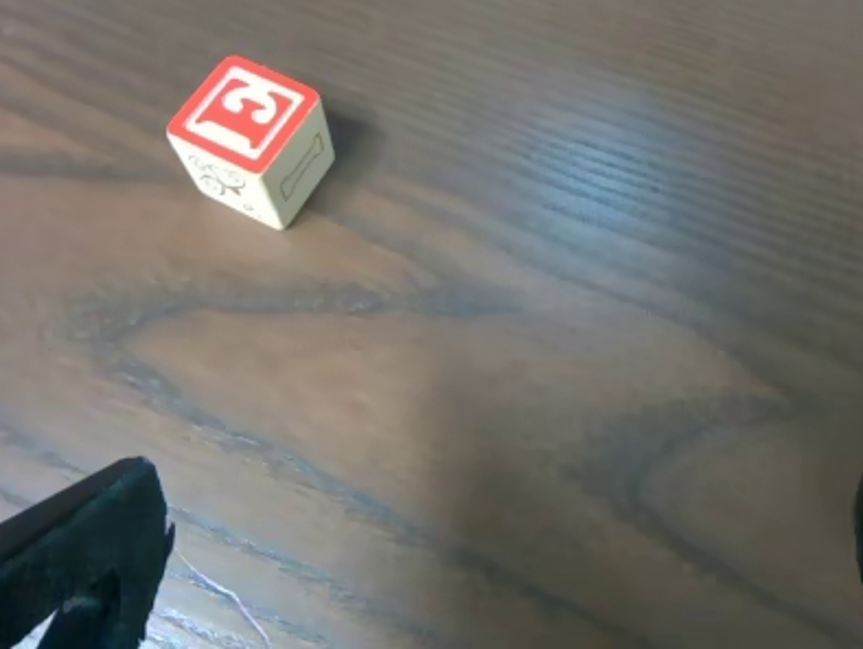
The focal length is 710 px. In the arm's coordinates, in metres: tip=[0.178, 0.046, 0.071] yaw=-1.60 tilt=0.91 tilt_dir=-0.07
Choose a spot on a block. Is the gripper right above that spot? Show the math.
Block: pixel (250, 137)
Where the gripper would land: (481, 560)
Error right in the picture ≈ -0.062 m
Error up in the picture ≈ 0.096 m
Picture right, in the arm's axes = (cos(yaw), sin(yaw)) = (cos(-1.60), sin(-1.60)) = (-0.029, -1.000)
Picture up, in the arm's axes = (-sin(yaw), cos(yaw)) = (1.000, -0.029)
Move = error right × picture right + error up × picture up = -0.062 × (-0.029, -1.000) + 0.096 × (1.000, -0.029) = (0.098, 0.059) m
New position = tip + move = (0.178, 0.046) + (0.098, 0.059) = (0.276, 0.105) m
Length of the move = √(0.098² + 0.059²) = 0.114 m
Lined up (within 0.02 m)? 0.114 ≥ 0.02, so no
